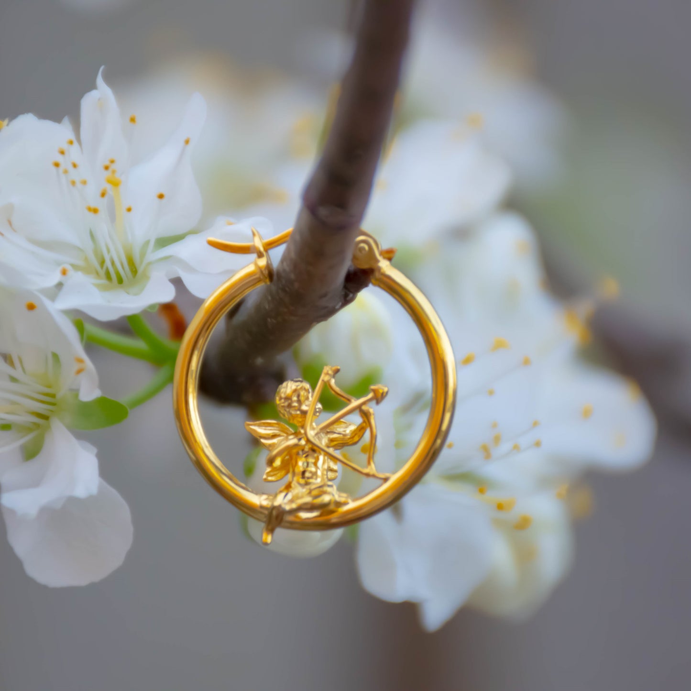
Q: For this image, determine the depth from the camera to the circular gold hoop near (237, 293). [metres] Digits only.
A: 0.071
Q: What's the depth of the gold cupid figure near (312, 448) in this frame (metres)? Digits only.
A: 0.071
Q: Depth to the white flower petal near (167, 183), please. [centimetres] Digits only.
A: 7.2
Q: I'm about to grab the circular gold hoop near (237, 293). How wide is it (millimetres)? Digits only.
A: 20
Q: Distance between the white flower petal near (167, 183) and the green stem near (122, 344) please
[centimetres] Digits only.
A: 1.2
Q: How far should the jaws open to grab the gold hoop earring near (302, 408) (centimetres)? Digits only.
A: 2.0
